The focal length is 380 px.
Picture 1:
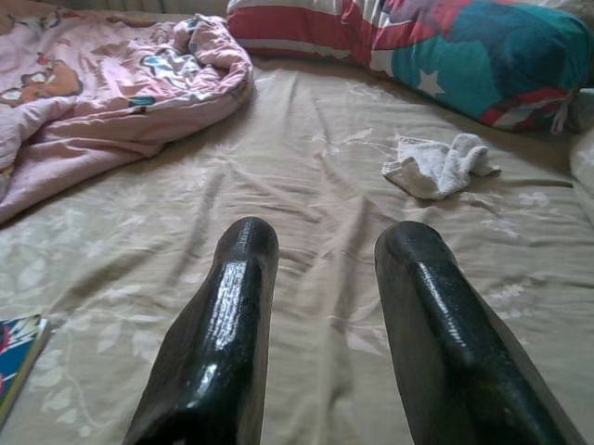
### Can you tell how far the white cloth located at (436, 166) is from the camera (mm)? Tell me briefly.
That's 520mm.

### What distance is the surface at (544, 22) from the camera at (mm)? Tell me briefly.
I'd estimate 521mm.

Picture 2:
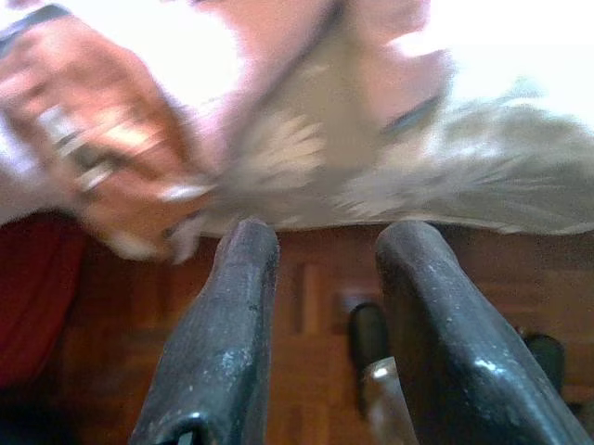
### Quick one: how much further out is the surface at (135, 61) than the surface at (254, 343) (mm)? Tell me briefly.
174mm behind.

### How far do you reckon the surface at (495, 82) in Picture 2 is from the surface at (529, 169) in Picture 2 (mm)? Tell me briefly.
About 70mm apart.

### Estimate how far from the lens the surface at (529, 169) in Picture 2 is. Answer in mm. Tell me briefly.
Maybe 270mm.

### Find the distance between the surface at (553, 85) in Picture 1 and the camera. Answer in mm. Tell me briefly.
It's about 529mm away.

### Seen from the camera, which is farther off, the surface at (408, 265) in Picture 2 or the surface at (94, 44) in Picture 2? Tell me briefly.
The surface at (94, 44) in Picture 2 is further away.

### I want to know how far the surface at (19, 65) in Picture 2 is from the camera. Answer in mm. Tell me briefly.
241mm from the camera.

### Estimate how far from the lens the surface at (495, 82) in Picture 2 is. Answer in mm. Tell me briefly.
I'd estimate 244mm.

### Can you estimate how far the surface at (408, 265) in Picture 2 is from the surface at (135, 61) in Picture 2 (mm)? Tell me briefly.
About 230mm.

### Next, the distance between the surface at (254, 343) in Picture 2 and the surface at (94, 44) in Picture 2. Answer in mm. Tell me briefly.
Around 255mm, point to point.

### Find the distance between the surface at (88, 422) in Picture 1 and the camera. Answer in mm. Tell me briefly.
280mm or so.

